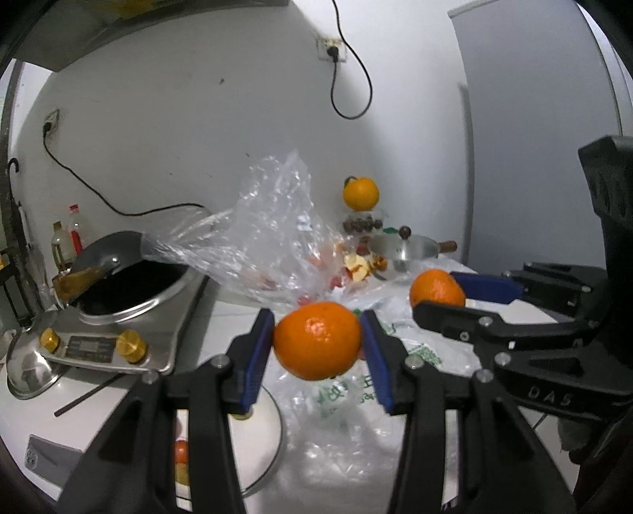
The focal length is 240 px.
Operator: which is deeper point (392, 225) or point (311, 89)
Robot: point (392, 225)
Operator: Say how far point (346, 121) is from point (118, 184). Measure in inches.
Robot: 28.3
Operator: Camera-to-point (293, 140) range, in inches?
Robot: 24.9
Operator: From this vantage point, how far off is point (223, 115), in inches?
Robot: 21.9
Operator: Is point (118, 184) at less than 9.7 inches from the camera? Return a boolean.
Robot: False
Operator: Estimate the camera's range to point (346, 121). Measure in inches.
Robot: 25.6
